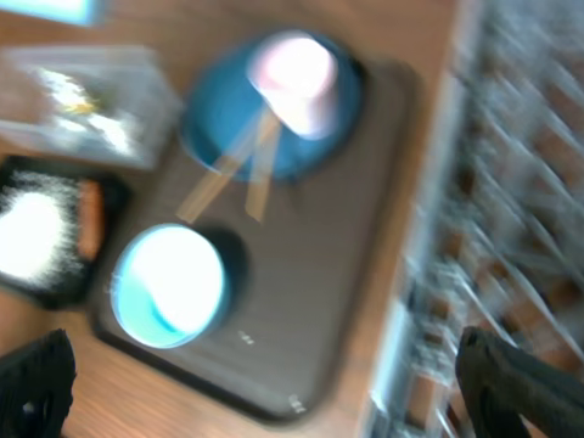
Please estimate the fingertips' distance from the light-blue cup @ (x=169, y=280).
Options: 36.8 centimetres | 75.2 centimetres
36.8 centimetres
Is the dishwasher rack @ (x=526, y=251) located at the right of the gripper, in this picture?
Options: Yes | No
Yes
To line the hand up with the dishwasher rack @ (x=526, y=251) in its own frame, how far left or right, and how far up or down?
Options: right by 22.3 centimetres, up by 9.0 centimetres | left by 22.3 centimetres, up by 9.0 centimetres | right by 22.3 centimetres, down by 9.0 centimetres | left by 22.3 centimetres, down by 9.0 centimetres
right by 22.3 centimetres, down by 9.0 centimetres
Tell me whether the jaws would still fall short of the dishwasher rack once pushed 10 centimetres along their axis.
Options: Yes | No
Yes
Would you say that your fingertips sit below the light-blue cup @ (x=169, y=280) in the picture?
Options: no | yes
yes
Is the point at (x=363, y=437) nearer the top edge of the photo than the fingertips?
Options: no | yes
no
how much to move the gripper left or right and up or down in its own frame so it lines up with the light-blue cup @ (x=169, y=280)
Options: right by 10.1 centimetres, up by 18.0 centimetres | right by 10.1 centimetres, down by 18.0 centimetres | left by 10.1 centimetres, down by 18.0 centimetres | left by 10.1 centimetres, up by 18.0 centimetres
left by 10.1 centimetres, down by 18.0 centimetres
